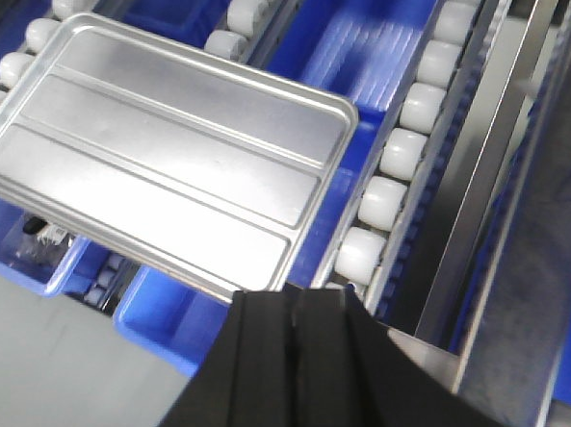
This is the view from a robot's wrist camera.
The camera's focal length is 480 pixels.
Looking at the surface at (502, 222) and the surface at (235, 49), what sits nearer the lens is the surface at (502, 222).
Looking at the surface at (139, 391) and the surface at (234, 16), what sits nearer the lens is the surface at (234, 16).
Looking at the surface at (280, 23) and the surface at (202, 309), what sits nearer the lens is the surface at (280, 23).
From the viewpoint of this photo, the surface at (270, 313) is 0.105 m away.
Going straight from the surface at (502, 222) to the surface at (202, 309) covers 0.709 m.
